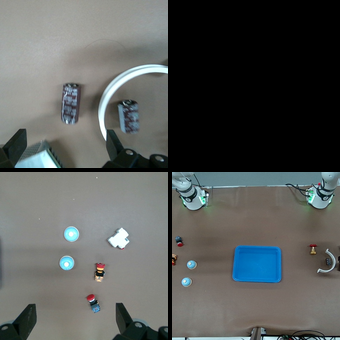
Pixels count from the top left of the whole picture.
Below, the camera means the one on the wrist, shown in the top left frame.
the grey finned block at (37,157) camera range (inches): 9
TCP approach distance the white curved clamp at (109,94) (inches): 2
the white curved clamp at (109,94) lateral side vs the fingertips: right
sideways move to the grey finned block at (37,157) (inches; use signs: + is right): -2
